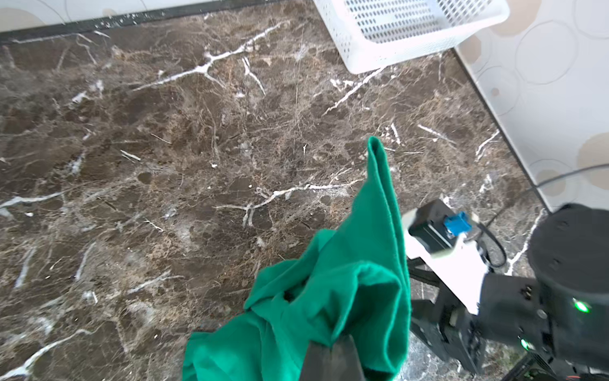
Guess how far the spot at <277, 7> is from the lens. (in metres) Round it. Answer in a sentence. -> It's 0.50 m away.
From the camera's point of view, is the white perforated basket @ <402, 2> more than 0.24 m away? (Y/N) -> Y
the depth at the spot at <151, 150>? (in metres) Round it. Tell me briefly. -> Somewhere near 0.39 m.
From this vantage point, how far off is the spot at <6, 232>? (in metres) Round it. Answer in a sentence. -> The depth is 0.34 m.
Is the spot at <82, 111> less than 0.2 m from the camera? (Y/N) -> N
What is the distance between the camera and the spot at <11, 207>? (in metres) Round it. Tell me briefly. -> 0.34 m.
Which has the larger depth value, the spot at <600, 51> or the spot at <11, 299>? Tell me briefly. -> Looks like the spot at <600, 51>.
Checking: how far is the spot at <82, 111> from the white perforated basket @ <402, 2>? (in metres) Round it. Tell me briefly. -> Straight line: 0.60 m.
